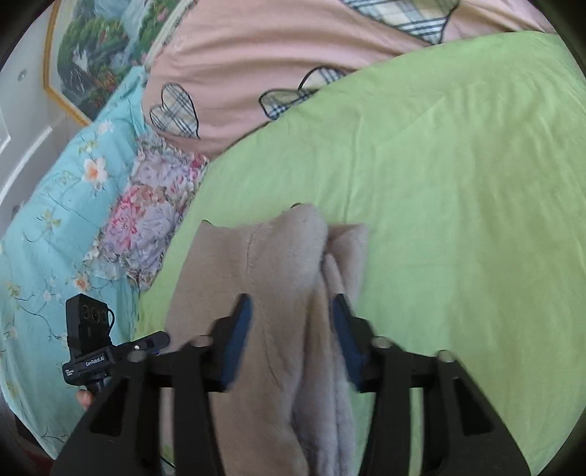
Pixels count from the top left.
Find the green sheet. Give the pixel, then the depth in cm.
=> x=458, y=183, 17 cm
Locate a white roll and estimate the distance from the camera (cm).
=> not in this picture
